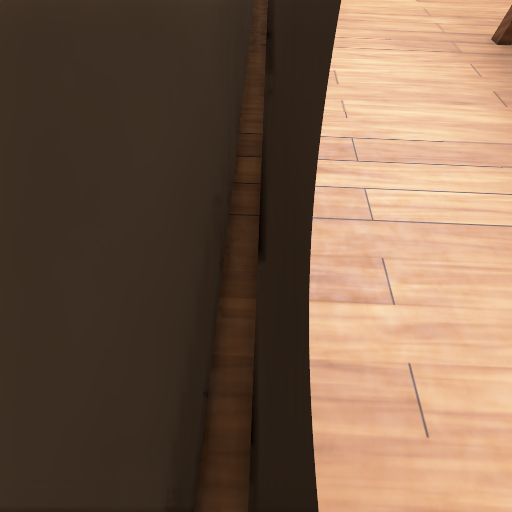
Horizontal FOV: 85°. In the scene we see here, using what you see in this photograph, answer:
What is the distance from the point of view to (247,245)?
67.9 centimetres

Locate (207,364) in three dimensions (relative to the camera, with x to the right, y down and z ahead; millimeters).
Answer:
(-84, 187, 479)

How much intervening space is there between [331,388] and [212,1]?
0.641m

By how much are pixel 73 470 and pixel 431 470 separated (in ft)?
1.790

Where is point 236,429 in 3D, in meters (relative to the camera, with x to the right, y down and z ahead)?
(-0.033, 0.294, 0.470)

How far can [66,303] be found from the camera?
113mm

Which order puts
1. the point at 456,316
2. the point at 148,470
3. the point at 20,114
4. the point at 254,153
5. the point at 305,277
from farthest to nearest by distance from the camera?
the point at 254,153
the point at 456,316
the point at 148,470
the point at 20,114
the point at 305,277

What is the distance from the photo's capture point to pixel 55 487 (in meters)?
0.111

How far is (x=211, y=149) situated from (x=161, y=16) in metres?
0.228

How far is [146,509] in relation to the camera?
0.214m

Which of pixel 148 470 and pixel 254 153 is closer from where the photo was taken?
pixel 148 470

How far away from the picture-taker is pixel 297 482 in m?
0.021

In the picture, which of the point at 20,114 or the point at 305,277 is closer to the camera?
the point at 305,277

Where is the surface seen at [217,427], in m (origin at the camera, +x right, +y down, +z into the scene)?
(-0.065, 0.291, 0.471)

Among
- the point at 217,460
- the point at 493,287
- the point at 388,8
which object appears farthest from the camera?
the point at 388,8

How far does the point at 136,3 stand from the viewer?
162 millimetres

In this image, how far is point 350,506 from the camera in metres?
0.419

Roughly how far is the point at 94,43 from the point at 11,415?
150mm

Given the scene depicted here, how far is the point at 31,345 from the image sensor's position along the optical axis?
0.096 meters

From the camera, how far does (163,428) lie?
24.8cm

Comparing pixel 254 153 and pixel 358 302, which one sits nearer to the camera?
pixel 358 302

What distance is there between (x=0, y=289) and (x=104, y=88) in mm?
103

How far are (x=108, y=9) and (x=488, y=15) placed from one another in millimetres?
2414
